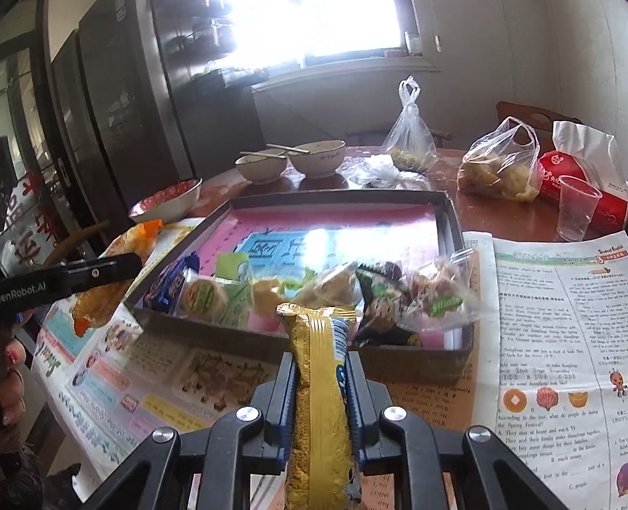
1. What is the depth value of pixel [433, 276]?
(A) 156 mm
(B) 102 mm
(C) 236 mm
A
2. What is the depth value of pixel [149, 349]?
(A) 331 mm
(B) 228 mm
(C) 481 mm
B
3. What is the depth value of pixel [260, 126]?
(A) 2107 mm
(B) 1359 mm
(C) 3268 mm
B
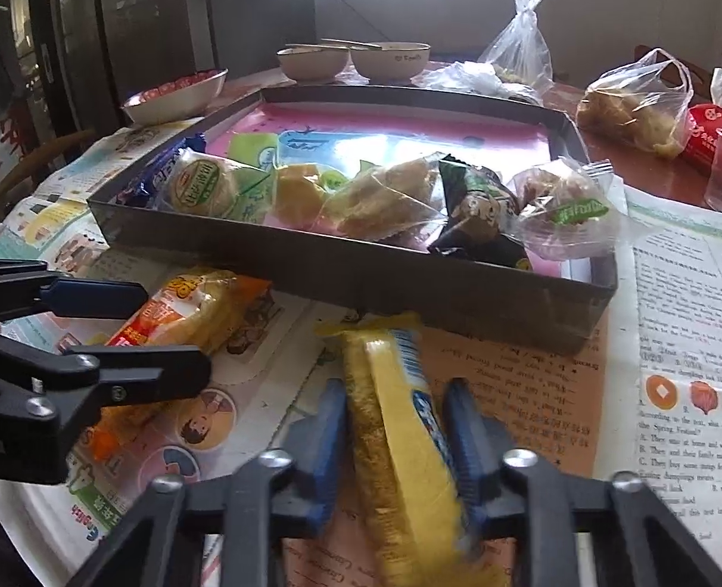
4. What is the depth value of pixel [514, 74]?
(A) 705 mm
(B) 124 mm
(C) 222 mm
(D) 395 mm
D
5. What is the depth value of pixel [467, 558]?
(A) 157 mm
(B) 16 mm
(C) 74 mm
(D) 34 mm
C
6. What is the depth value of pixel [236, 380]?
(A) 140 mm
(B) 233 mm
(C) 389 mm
A
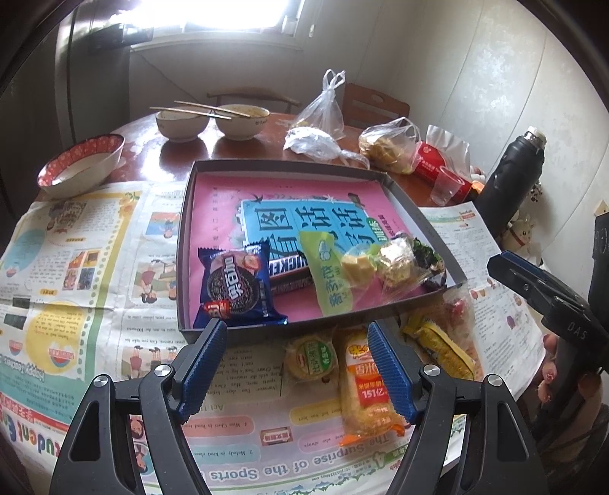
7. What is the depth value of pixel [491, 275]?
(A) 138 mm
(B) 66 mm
A
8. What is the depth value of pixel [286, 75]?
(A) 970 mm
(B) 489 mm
A
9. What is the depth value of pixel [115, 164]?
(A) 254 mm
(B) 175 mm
A
